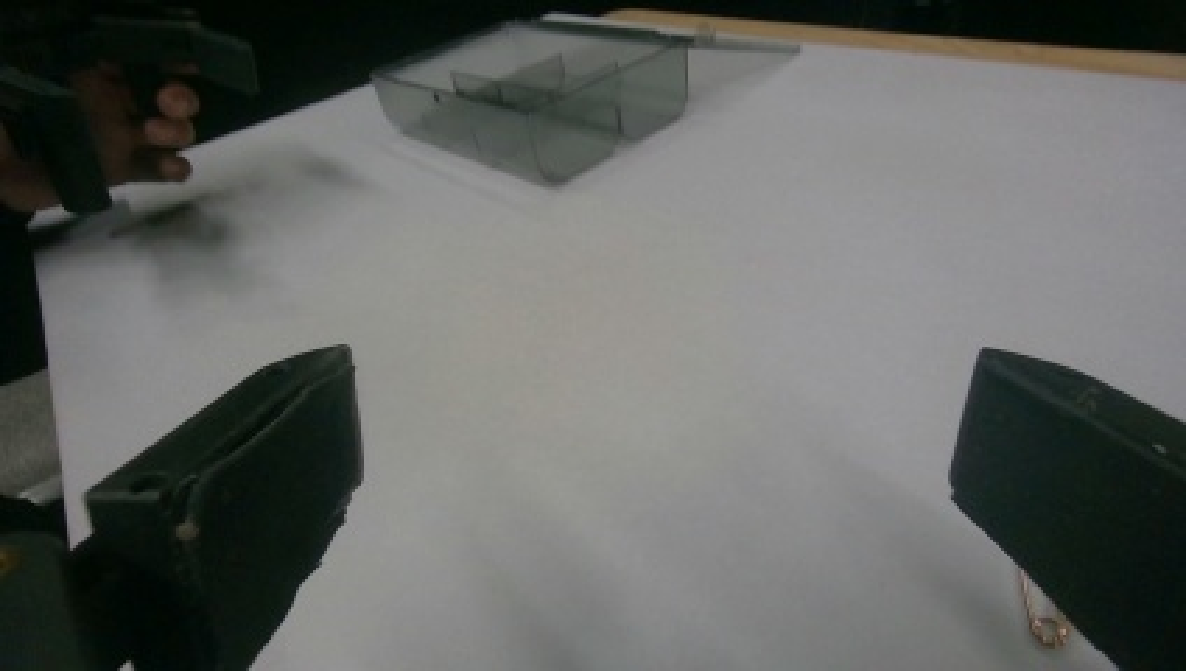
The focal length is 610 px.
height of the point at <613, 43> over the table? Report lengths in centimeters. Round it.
4 cm
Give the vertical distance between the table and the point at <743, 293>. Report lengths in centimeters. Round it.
0 cm
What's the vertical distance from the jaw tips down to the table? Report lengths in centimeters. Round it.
7 cm
